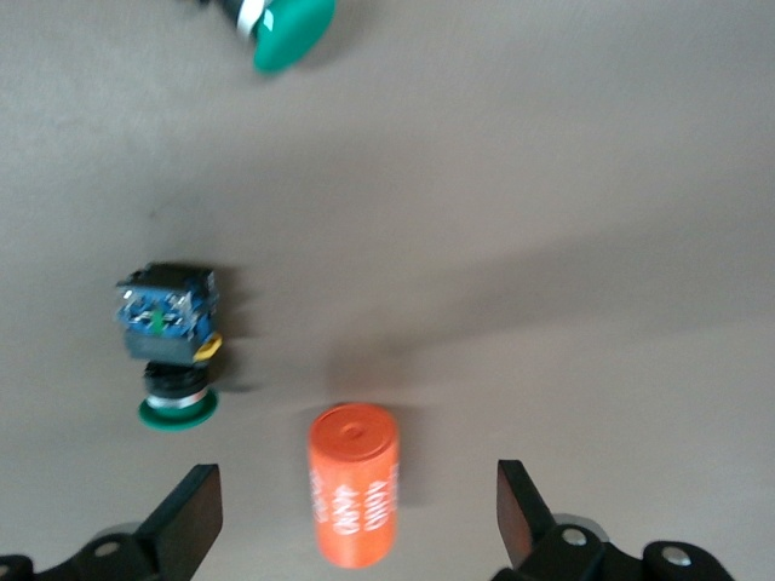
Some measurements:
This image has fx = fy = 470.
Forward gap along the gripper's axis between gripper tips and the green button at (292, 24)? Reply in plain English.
About 0.7 centimeters, forward only.
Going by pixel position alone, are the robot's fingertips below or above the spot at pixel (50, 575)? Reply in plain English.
The robot's fingertips appear above the spot at pixel (50, 575) in the picture.
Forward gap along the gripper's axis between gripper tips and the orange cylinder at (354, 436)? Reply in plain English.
About 7.6 centimeters, forward only.
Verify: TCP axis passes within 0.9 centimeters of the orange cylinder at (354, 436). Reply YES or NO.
NO
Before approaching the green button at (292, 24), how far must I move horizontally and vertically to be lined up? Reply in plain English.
2.3 centimeters left and 15.4 centimeters up should do it.
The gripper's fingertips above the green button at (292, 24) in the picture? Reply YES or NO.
NO.
